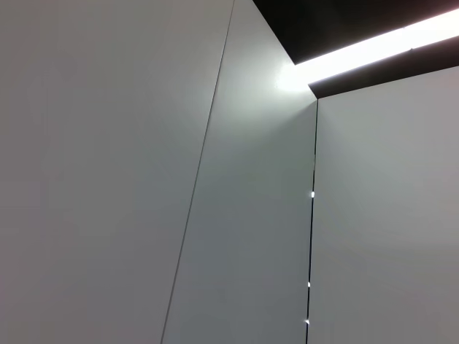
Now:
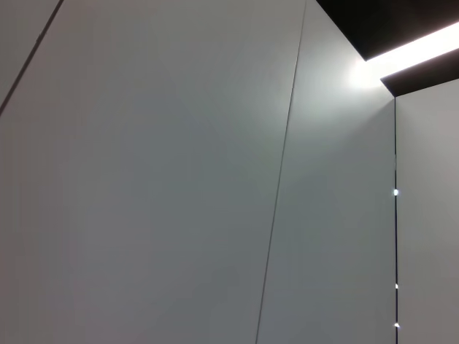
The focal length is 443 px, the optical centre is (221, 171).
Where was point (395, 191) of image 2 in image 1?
[312, 193]
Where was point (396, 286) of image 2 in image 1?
[308, 285]
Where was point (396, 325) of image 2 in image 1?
[306, 321]
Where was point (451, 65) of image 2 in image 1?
[372, 76]
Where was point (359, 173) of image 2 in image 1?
[279, 172]
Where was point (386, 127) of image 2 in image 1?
[308, 129]
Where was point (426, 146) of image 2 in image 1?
[343, 149]
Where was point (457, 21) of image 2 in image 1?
[381, 33]
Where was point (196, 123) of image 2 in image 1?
[108, 107]
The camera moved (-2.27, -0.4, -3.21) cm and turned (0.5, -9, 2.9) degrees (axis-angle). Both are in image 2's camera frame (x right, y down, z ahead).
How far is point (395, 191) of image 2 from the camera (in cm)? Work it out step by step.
Same point in image 1: (312, 193)
Lens distortion: small
Corrected for the turn = (312, 193) rotated by (-0.5, 9, -2.9) degrees = (389, 191)
Disparity in x = 389 - 395 = -6 px, too small to triangulate
Depth by eye ~ 111.9 cm
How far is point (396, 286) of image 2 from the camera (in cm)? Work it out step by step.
Same point in image 1: (308, 285)
Lens distortion: small
Corrected for the turn = (308, 285) rotated by (-0.5, 9, -2.9) degrees = (390, 288)
Disparity in x = 390 - 396 = -6 px, too small to triangulate
Depth by eye ~ 100.0 cm
